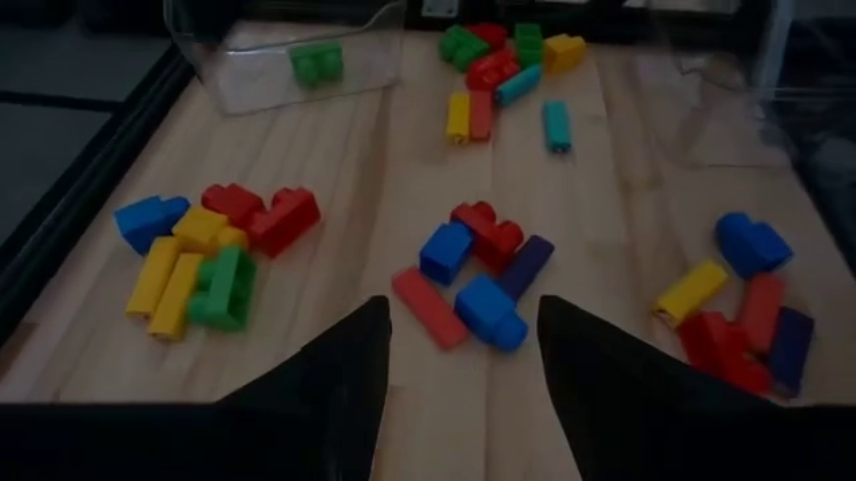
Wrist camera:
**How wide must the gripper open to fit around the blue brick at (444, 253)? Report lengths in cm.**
3.5 cm

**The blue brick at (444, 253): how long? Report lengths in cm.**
5.5 cm

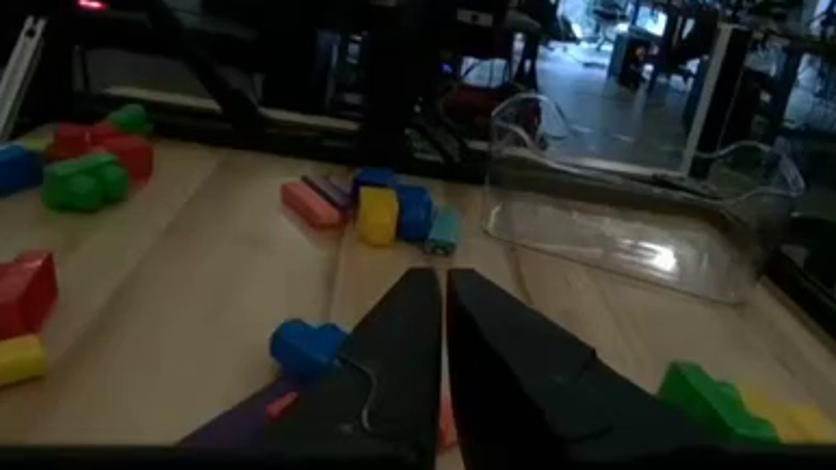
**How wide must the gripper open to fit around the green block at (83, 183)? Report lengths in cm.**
4.4 cm

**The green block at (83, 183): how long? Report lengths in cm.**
6.5 cm

